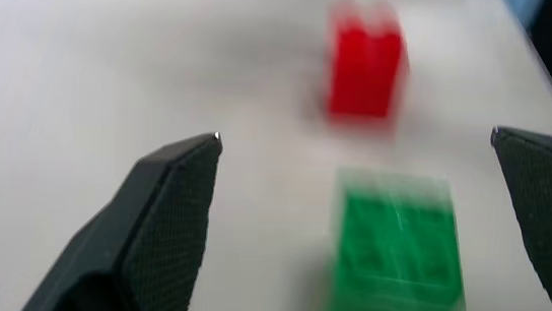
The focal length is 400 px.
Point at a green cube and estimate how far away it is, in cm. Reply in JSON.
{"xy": [396, 301], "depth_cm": 9.8}
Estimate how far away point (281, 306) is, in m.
0.12
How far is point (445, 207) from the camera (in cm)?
11.3
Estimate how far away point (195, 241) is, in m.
0.08
